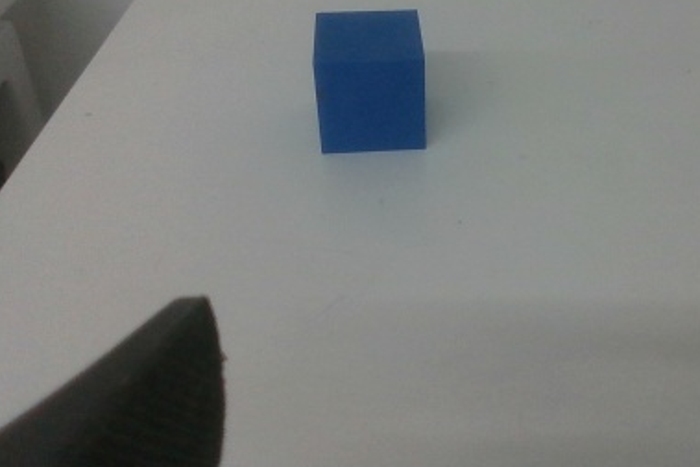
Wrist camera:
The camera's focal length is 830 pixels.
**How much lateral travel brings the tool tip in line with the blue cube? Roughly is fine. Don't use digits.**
left: four centimetres

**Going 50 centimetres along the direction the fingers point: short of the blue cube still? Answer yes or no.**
no

